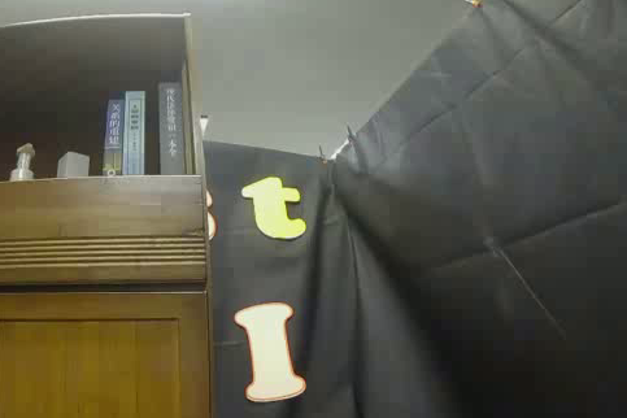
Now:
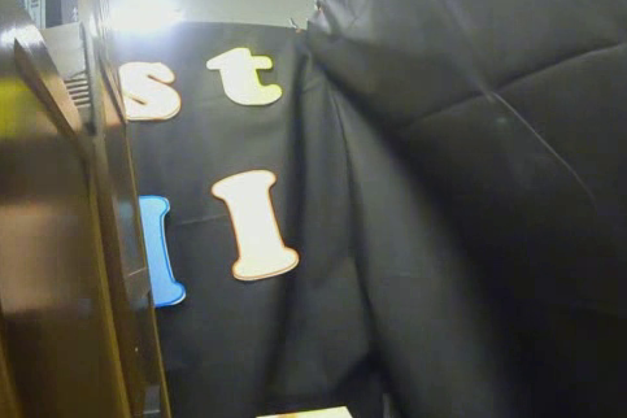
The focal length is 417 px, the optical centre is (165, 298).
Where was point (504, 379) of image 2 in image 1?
out of view
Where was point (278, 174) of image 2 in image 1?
[294, 308]
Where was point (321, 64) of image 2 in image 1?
[343, 200]
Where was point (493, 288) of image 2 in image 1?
[477, 415]
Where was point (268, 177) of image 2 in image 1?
[285, 310]
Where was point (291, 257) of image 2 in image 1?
[299, 384]
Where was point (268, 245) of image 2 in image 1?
[279, 372]
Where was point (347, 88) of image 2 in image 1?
[365, 229]
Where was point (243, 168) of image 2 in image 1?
[264, 299]
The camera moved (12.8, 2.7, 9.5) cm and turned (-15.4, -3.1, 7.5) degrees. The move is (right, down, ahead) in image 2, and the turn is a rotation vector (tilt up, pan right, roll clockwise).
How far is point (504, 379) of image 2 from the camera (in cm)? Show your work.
In image 1: out of view, so can't triangulate
Depth ≈ 53.2 cm
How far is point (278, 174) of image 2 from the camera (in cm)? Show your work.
In image 1: (294, 308)
Lens distortion: too large to triangulate
Depth ≈ 107.1 cm
